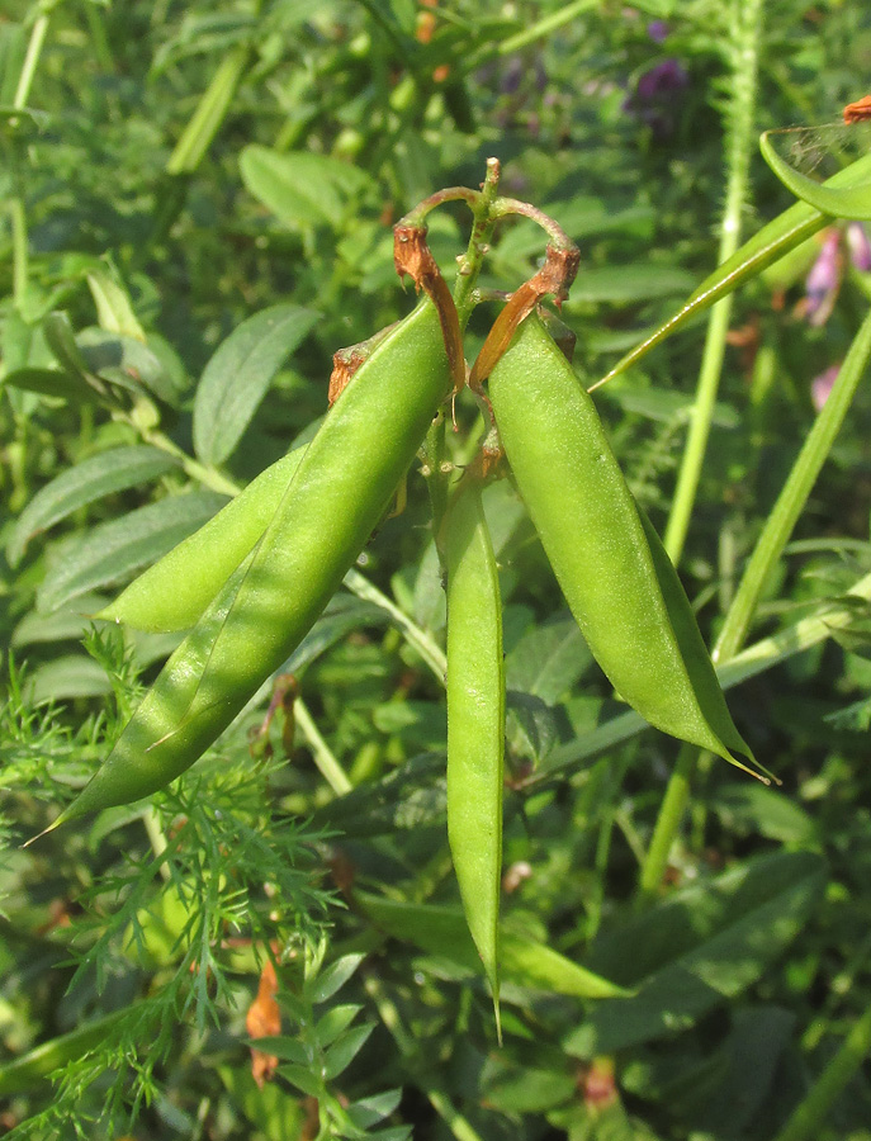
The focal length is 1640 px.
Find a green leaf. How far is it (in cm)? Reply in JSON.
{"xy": [463, 951], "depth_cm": 10.8}
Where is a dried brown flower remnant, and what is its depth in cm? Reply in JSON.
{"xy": [432, 288], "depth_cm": 7.9}
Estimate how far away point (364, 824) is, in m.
0.108
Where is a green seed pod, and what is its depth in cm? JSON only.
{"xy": [476, 721], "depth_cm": 8.2}
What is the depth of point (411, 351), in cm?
7.9
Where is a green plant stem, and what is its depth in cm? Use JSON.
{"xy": [462, 311], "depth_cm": 8.3}
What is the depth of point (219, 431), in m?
0.123
